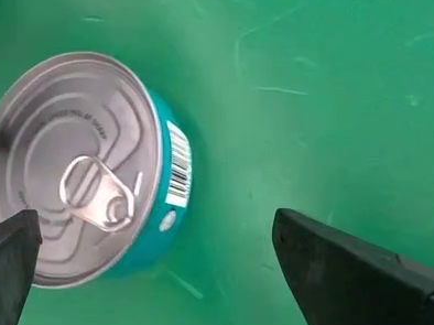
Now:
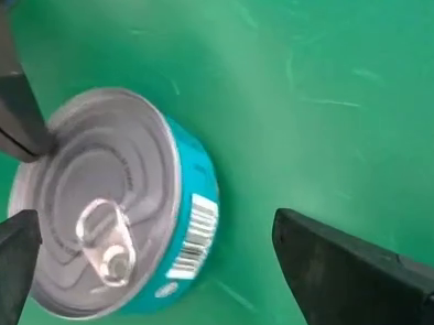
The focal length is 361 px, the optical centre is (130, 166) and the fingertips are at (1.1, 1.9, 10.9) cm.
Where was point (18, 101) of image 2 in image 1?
out of view
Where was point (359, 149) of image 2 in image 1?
[304, 136]
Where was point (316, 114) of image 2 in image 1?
[264, 100]
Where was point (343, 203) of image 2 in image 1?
[290, 189]
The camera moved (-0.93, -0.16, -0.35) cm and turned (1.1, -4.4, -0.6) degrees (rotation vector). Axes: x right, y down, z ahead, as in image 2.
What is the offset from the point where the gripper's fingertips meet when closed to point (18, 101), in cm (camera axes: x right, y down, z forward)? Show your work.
Match in image 1: out of view, so can't triangulate
Depth by eye ≈ 15.1 cm
Right of the camera = (x − centre x) × depth ÷ focal length = (18 − 130) × 15.1 ÷ 361 = -4.7 cm
Down from the camera = (y − centre y) × depth ÷ focal length = (101 − 166) × 15.1 ÷ 361 = -2.7 cm
Offset = (right, down, depth) − fingertips = (-4.7, -2.7, 15.1) − (1.1, 1.9, 10.9) = (-5.8, -4.6, 4.2) cm
Between the fingers? no
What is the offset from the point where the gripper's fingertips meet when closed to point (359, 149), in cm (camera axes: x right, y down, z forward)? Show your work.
Match in image 1: (304, 136)
Lens distortion: small, but the parallax is too slight for a reliable depth
Depth by eye ≈ 12.1 cm
Right of the camera = (x − centre x) × depth ÷ focal length = (359 − 130) × 12.1 ÷ 361 = 7.7 cm
Down from the camera = (y − centre y) × depth ÷ focal length = (149 − 166) × 12.1 ÷ 361 = -0.6 cm
Offset = (right, down, depth) − fingertips = (7.7, -0.6, 12.1) − (1.1, 1.9, 10.9) = (6.6, -2.5, 1.2) cm
Between the fingers? no
